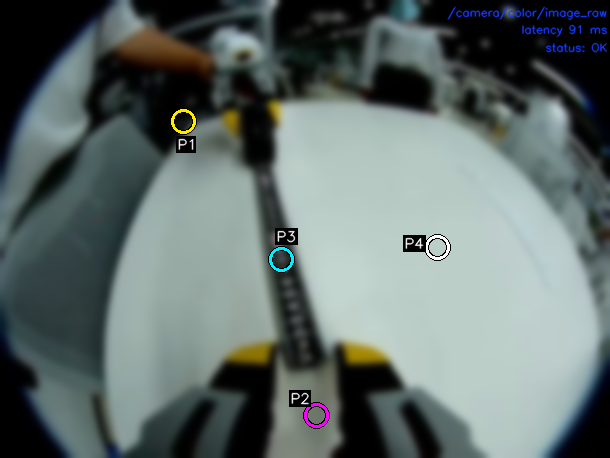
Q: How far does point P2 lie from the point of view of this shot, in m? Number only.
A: 0.093
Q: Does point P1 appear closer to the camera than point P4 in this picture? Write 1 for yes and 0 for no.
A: 0
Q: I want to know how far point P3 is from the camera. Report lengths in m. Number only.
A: 0.162
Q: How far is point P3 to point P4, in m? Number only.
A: 0.152
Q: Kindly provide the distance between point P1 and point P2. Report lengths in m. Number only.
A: 1.372
